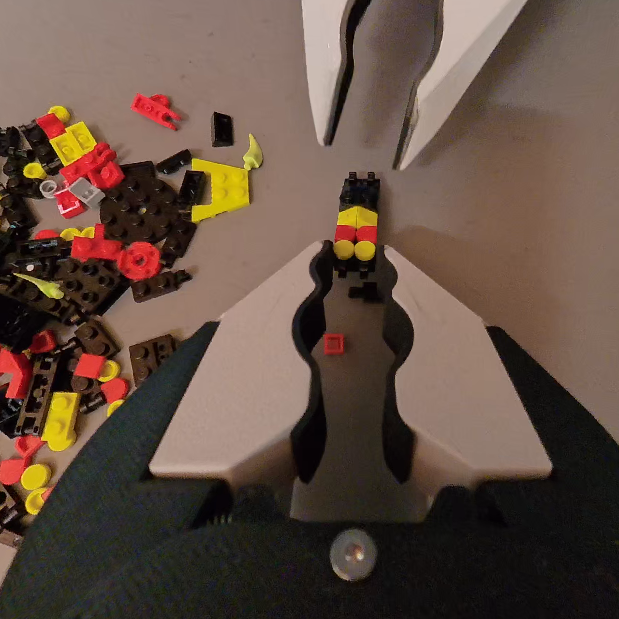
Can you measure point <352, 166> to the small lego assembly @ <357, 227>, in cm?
About 4.7 cm
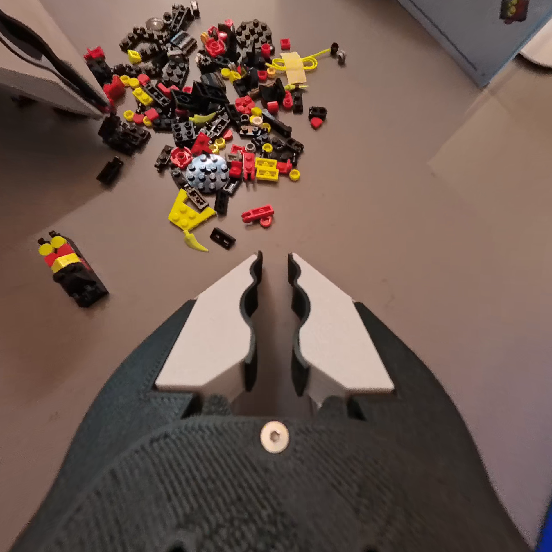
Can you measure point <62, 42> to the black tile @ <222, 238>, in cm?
About 14.3 cm
